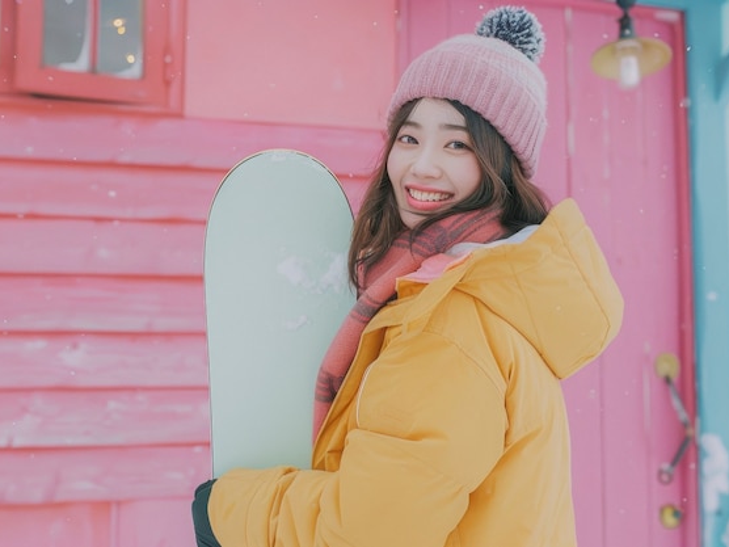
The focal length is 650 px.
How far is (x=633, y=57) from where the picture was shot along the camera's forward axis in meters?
2.19

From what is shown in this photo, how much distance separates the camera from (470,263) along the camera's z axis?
0.88m

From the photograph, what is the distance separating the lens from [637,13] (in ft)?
7.57

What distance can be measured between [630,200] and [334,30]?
1165 millimetres

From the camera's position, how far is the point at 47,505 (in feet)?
6.04

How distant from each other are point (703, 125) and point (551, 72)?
588 mm

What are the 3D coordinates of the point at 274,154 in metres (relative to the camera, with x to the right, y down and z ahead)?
(-0.20, -0.27, 1.48)

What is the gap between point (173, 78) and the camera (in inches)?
74.9

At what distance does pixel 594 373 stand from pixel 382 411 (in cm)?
155

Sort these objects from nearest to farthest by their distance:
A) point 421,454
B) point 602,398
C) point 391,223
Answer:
point 421,454, point 391,223, point 602,398

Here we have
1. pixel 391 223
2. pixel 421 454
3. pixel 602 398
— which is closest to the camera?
pixel 421 454

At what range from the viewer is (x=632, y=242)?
2.29 metres

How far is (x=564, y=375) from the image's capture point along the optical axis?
1025 mm

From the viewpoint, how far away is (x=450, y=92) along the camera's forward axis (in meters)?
1.10

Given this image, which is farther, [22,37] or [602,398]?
[602,398]

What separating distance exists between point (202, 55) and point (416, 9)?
27.4 inches

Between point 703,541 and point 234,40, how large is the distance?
90.7 inches

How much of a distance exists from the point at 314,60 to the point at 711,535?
211 centimetres

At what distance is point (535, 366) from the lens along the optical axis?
37.0 inches

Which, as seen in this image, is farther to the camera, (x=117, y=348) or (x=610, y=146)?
(x=610, y=146)

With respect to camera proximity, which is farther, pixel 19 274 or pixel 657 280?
pixel 657 280

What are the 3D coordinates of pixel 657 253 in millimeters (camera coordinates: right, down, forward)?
(1035, -69, 2311)

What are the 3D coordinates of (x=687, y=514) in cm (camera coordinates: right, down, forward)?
(115, 86, 232)
